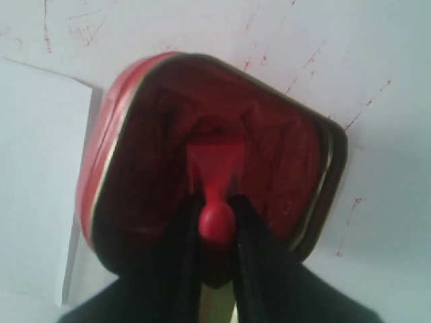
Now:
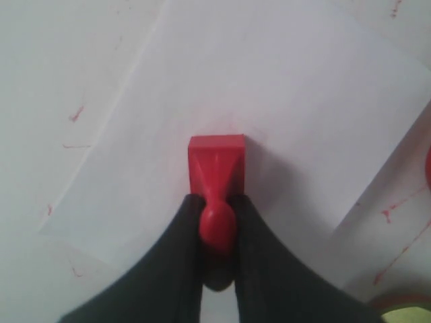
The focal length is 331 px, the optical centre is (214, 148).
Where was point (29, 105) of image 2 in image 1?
out of view
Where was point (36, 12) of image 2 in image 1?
out of view
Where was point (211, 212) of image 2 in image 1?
moved
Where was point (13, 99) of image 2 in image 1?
out of view
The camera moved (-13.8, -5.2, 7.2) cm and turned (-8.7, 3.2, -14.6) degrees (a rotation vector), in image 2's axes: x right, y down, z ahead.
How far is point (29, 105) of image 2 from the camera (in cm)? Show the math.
Match in image 1: out of view, so can't triangulate
Depth by eye ≈ 12.7 cm
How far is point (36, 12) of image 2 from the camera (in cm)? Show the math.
Match in image 1: out of view, so can't triangulate
Depth by eye ≈ 11.7 cm
